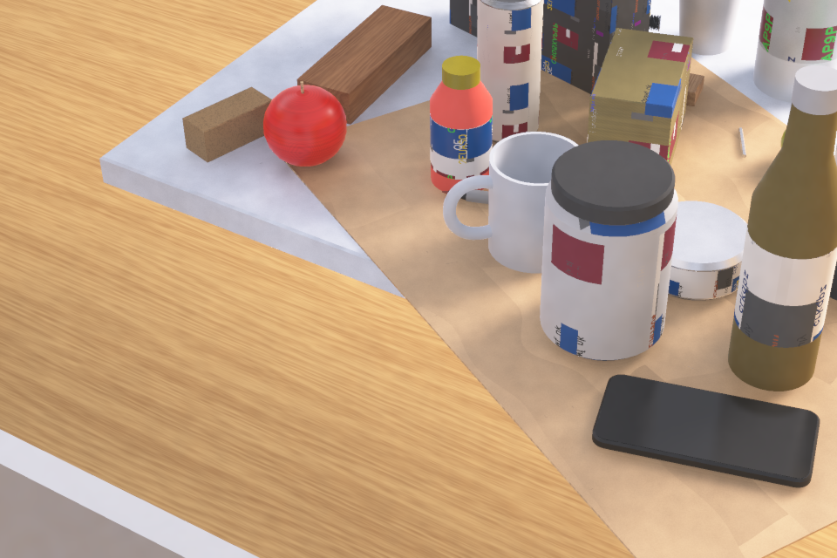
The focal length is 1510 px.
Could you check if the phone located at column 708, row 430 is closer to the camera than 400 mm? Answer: no
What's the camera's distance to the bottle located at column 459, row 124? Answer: about 1180 mm
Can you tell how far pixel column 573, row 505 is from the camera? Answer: about 1779 mm
